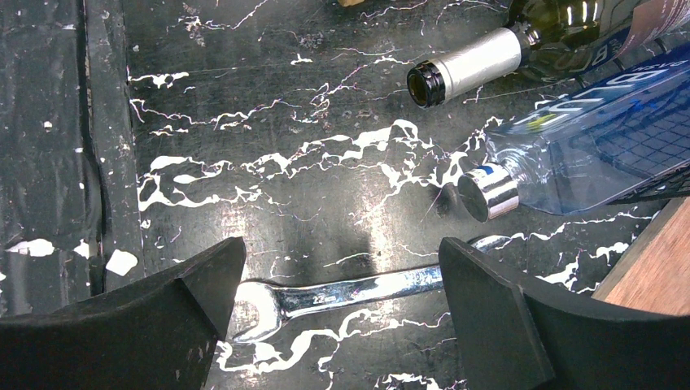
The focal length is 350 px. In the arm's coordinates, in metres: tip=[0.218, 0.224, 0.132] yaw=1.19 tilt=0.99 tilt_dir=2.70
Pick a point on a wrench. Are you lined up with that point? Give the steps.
Wrench: at (281, 302)
Where the gripper would land if lowered vertically: (328, 241)
Offset right in the picture ≈ -0.034 m
Offset up in the picture ≈ -0.044 m
Picture right, in the arm's axes = (cos(yaw), sin(yaw)) = (cos(1.19), sin(1.19)) = (0.372, 0.928)
Picture up, in the arm's axes = (-sin(yaw), cos(yaw)) = (-0.928, 0.372)
Move = offset right × picture right + offset up × picture up = -0.034 × (0.372, 0.928) + (-0.044) × (-0.928, 0.372) = (0.028, -0.048) m
Goal = tip + move = (0.218, 0.224) + (0.028, -0.048) = (0.246, 0.176) m
Distance to move = √(0.028² + (-0.048)²) = 0.056 m
Lined up (within 0.02 m)? 0.056 ≥ 0.02, so no
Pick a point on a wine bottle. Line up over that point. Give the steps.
Wine bottle: at (561, 36)
Where the gripper would land if lowered vertically: (328, 241)
Offset right in the picture ≈ 0.144 m
Offset up in the picture ≈ 0.128 m
Picture right, in the arm's axes = (cos(yaw), sin(yaw)) = (cos(1.19), sin(1.19)) = (0.372, 0.928)
Picture up, in the arm's axes = (-sin(yaw), cos(yaw)) = (-0.928, 0.372)
Move = offset right × picture right + offset up × picture up = 0.144 × (0.372, 0.928) + 0.128 × (-0.928, 0.372) = (-0.065, 0.181) m
Goal = tip + move = (0.218, 0.224) + (-0.065, 0.181) = (0.153, 0.405) m
Distance to move = √((-0.065)² + 0.181²) = 0.192 m
Lined up already (within 0.02 m)? 0.192 ≥ 0.02, so no
